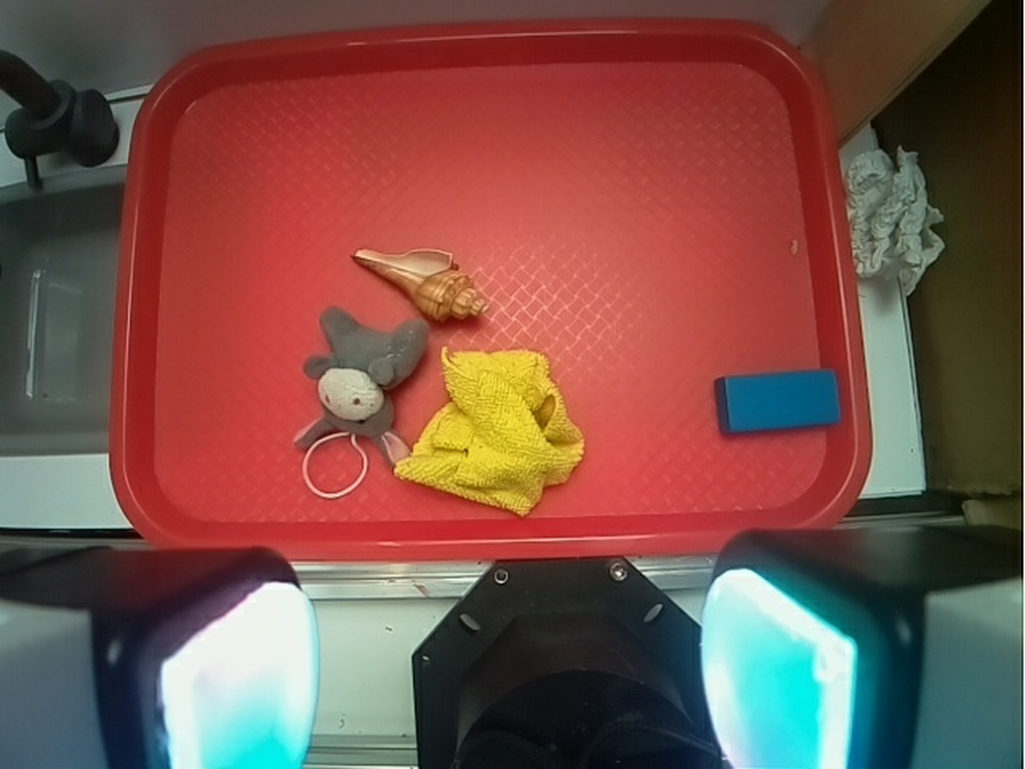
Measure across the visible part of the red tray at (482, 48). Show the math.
Physical span ≈ 39.9 cm
Opposite edges: (118, 296), (855, 285)
Apparent span = √((855 − 118)² + (296 − 285)²) = 737 px
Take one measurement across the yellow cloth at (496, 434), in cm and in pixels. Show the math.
Physical span ≈ 8.0 cm
Opposite edges: (476, 502), (523, 350)
Apparent span = √((523 − 476)² + (502 − 350)²) = 159 px
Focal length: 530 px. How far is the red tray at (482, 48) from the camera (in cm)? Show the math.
Depth = focal length × physical span / apparent span = 530 × 39.9 / 737 = 28.7 cm
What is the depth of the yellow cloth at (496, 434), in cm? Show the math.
Depth = focal length × physical span / apparent span = 530 × 8.0 / 159 = 26.7 cm
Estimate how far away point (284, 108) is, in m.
0.303
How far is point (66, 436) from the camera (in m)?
0.300
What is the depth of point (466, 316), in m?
0.285
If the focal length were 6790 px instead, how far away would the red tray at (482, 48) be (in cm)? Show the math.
Depth = focal length × physical span / apparent span = 6790 × 39.9 / 737 = 367.6 cm
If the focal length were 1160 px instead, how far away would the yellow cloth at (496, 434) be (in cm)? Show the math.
Depth = focal length × physical span / apparent span = 1160 × 8.0 / 159 = 58.4 cm
